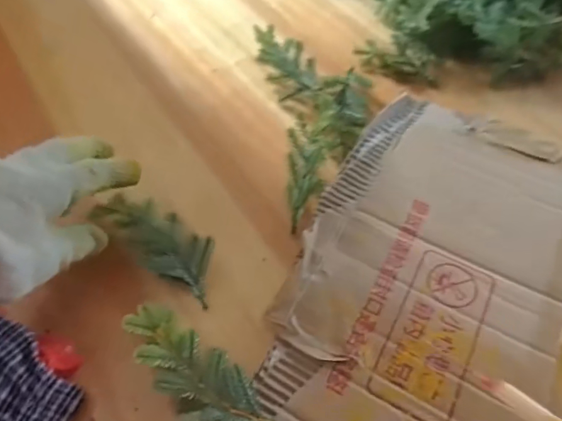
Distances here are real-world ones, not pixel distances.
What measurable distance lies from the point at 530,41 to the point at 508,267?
255 millimetres

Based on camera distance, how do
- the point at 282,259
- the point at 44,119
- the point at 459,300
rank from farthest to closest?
the point at 44,119, the point at 282,259, the point at 459,300

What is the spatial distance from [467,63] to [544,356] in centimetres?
30.2

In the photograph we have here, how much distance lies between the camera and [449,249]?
1.148 ft

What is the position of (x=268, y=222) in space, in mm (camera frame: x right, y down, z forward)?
(-11, 10, 377)

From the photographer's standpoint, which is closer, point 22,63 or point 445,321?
point 445,321

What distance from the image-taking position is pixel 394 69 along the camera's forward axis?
18.71 inches

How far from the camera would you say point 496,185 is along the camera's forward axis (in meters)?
0.382

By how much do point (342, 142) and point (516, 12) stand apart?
234mm

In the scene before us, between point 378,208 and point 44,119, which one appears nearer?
point 378,208

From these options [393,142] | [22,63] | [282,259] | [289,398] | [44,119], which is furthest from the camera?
[22,63]

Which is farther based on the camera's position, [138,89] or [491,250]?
[138,89]

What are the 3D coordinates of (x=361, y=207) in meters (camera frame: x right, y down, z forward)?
(0.067, -0.002, 0.370)

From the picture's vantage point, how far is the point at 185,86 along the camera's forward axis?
0.474m

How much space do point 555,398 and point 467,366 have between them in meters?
0.055

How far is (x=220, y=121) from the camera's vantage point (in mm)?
443

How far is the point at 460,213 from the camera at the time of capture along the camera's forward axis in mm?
368

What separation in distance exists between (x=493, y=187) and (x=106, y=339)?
1.088 ft

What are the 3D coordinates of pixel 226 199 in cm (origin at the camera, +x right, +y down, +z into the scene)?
(-4.7, -1.0, 38.9)

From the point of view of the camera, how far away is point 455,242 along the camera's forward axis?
1.159 feet

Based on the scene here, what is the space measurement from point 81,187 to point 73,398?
137 millimetres

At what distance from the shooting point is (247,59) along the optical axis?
0.497 m

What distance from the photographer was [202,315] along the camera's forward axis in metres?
0.331
